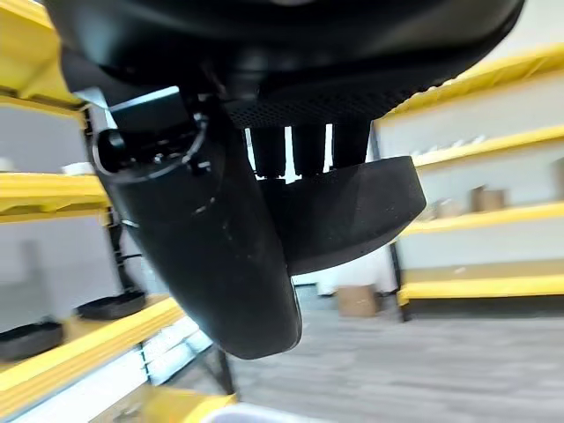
Question: Need to know if the point at (464, 407) is further from the camera than the point at (411, 47). (Y/N)
Answer: Y

Question: How far into the scene is the point at (214, 324), counting from the camera?
Answer: about 76 mm

Question: How much extra depth does the point at (389, 324) have over the point at (530, 352)?
Answer: about 417 mm

Question: The point at (246, 271) — depth?
Answer: about 66 mm

Question: How far is the point at (530, 352) located from the point at (389, 324)?
Answer: about 601 mm

Question: How far from the camera would you say the point at (345, 126) is?
Answer: about 96 mm

